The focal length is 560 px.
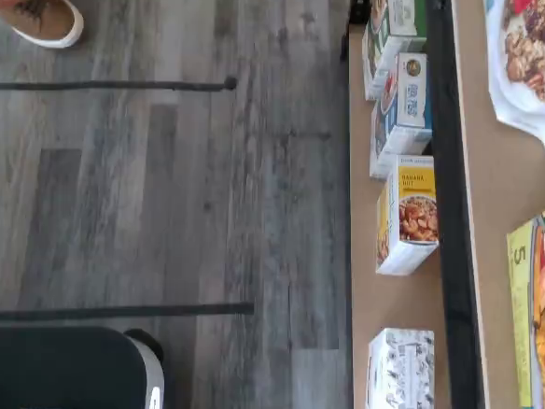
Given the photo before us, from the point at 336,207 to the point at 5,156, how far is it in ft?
2.189

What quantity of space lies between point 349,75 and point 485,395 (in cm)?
88.8

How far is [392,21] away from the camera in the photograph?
87.1cm

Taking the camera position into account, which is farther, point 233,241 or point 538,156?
point 233,241

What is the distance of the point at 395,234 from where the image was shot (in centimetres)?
80.1

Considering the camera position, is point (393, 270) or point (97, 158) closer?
point (393, 270)

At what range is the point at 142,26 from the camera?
49.11 inches

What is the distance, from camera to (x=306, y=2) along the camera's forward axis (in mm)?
1253

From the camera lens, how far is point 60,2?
118.9 cm

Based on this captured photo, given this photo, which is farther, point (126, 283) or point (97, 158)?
point (97, 158)

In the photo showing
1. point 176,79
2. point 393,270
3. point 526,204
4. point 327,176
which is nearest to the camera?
point 526,204

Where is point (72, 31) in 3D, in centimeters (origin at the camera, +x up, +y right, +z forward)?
(35.7, -41.3, 118.9)

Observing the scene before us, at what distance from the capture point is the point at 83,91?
3.919ft

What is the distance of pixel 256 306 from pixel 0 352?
0.447m

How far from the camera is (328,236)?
106.0 cm

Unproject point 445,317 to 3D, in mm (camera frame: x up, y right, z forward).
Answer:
(-72, 109, 352)

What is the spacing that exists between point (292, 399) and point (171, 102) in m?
0.634

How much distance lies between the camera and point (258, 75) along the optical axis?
119.1 cm

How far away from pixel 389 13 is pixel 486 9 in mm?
563

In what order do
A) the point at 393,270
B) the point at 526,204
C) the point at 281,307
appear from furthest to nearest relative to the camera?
the point at 281,307 → the point at 393,270 → the point at 526,204

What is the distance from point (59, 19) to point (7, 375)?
0.781 m

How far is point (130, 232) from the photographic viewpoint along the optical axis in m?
1.079

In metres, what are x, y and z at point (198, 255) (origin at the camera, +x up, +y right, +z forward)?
(-0.095, -0.139, 1.056)
